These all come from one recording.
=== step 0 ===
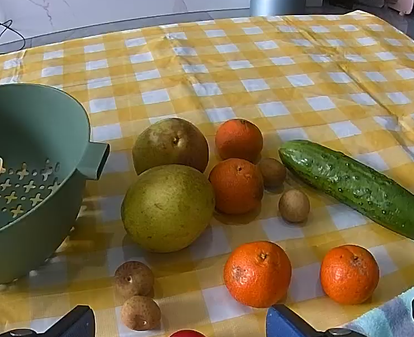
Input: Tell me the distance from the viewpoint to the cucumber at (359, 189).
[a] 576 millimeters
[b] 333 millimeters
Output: [b] 333 millimeters
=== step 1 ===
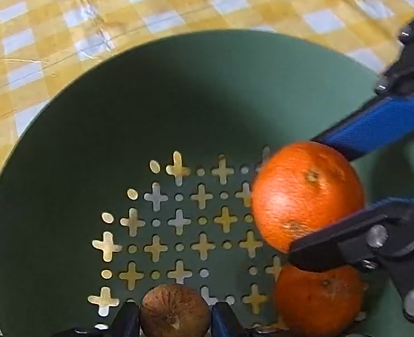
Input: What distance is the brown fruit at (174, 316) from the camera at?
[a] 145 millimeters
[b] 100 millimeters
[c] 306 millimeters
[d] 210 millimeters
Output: [a] 145 millimeters
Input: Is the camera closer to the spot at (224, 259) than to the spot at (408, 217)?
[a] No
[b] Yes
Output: [a] No
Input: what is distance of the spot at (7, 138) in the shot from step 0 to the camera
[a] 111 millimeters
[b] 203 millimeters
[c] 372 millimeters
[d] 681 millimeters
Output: [c] 372 millimeters
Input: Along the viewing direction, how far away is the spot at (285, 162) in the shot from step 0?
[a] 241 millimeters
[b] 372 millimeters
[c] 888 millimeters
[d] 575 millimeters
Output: [b] 372 millimeters
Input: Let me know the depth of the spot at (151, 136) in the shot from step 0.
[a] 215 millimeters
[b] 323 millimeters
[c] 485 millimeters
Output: [b] 323 millimeters
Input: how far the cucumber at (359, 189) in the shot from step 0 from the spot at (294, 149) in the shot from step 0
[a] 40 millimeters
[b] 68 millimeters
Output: [b] 68 millimeters
